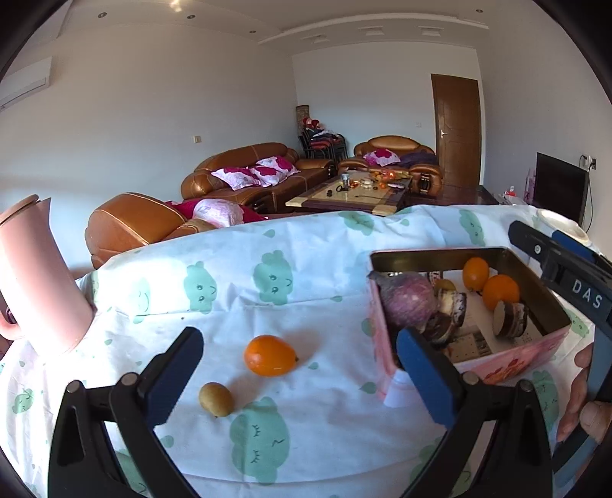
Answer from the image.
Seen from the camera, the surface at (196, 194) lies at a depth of 222 cm.
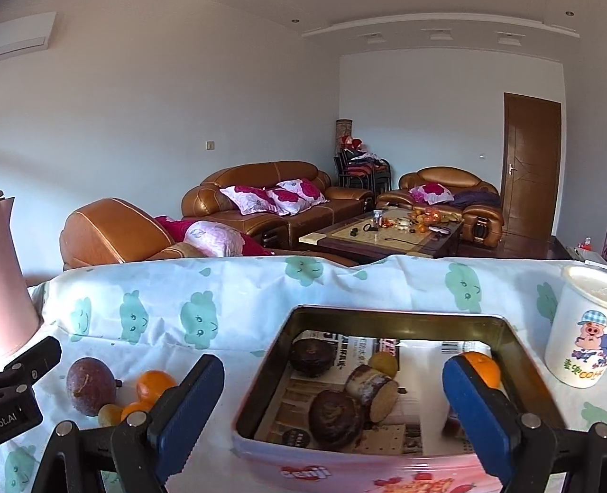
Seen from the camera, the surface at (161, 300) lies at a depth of 30 cm.
